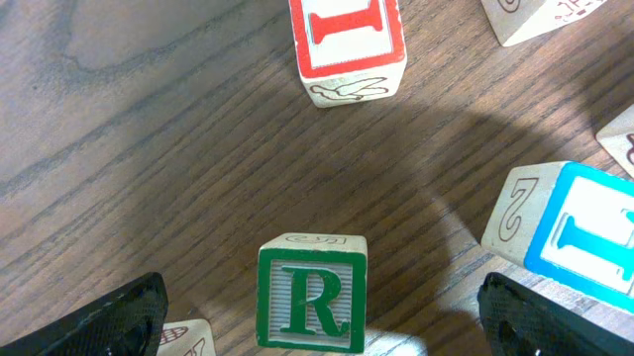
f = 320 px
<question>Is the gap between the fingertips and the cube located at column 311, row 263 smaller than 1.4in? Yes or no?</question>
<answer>Yes.</answer>
